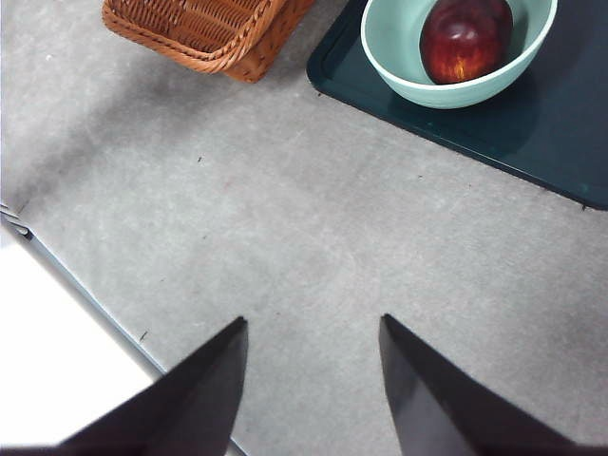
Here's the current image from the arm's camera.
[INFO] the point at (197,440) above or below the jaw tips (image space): below
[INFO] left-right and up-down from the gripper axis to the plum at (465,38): 96 mm right, 85 mm up
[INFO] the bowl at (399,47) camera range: 325 mm
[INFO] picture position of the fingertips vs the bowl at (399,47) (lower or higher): lower
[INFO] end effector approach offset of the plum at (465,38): 192 mm
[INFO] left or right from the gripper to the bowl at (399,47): right
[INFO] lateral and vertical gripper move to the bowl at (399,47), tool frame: 66 mm right, 81 mm up
